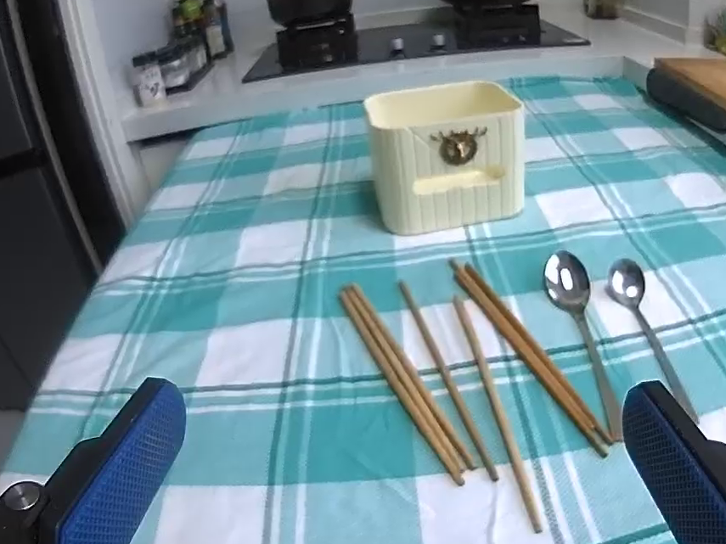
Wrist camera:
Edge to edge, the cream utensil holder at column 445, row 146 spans 15.8 centimetres.
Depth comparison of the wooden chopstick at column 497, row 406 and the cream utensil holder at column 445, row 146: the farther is the cream utensil holder.
